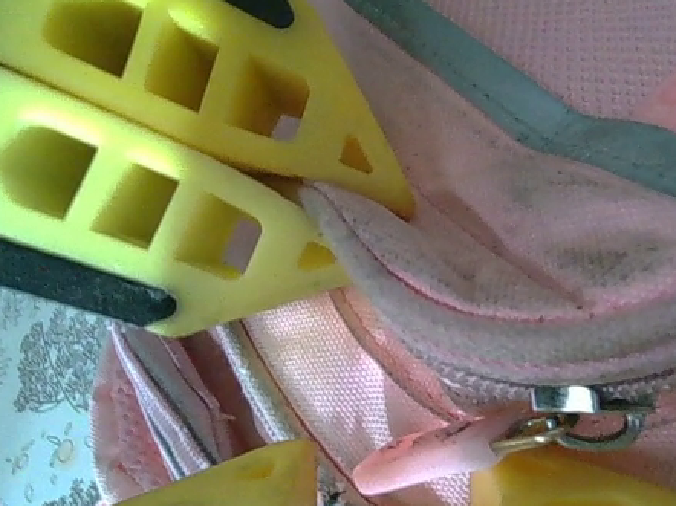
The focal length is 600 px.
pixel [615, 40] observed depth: 3.6 inches
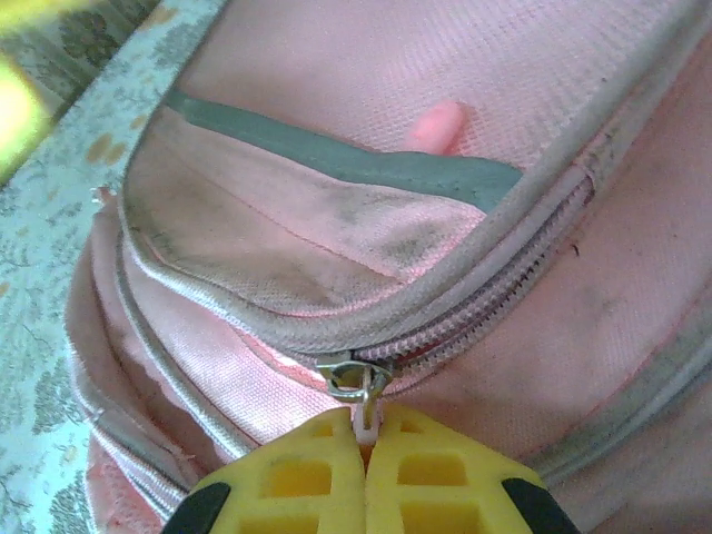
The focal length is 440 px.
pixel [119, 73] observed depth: 20.0 inches
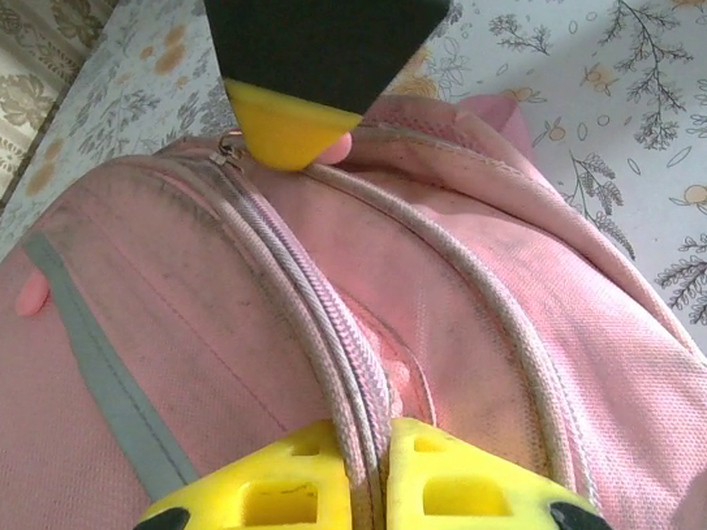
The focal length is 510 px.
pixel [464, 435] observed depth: 3.8 inches
